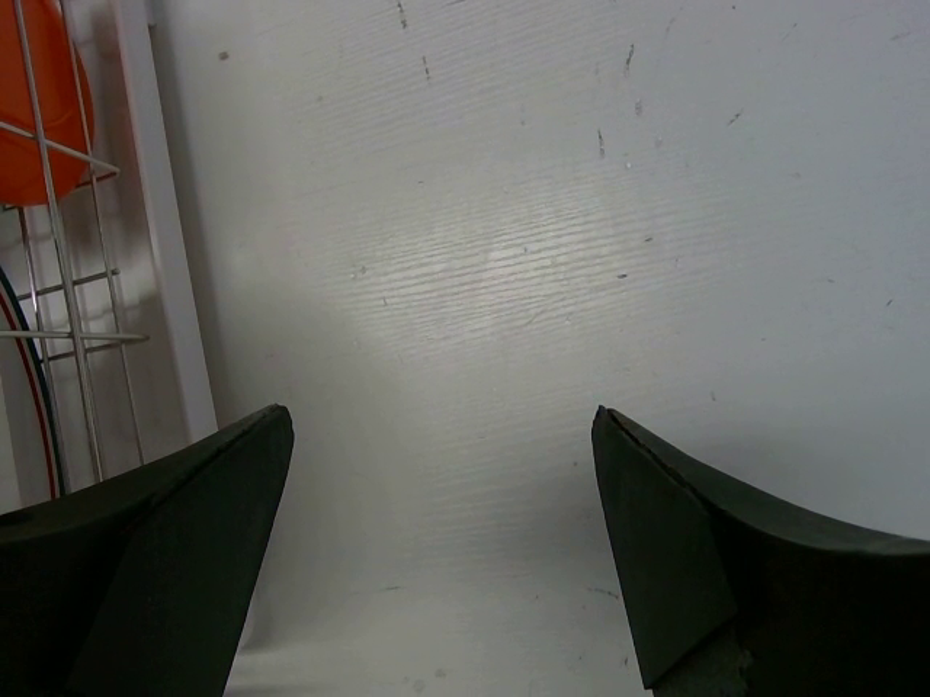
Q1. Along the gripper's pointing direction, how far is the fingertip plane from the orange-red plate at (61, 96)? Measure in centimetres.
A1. 18.4

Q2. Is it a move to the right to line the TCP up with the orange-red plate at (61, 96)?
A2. no

